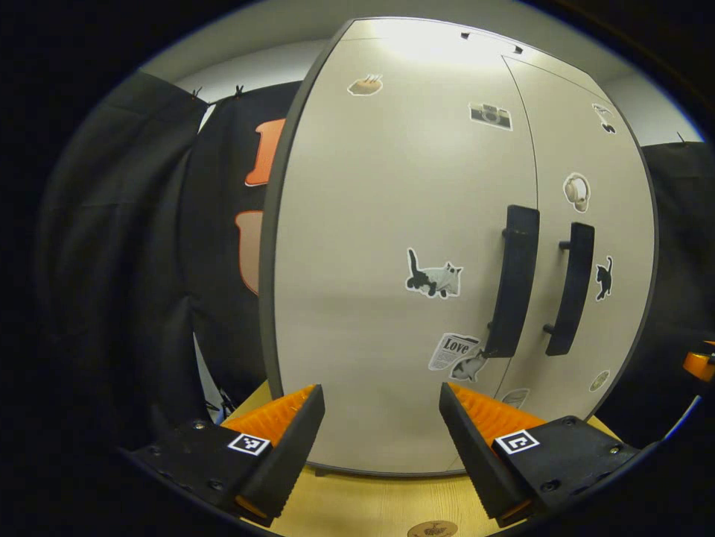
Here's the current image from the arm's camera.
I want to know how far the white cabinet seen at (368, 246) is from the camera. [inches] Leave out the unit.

7.7

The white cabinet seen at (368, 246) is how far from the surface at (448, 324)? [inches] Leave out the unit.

4.1

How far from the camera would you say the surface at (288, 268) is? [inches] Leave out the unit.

8.1

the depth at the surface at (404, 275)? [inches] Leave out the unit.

7.7

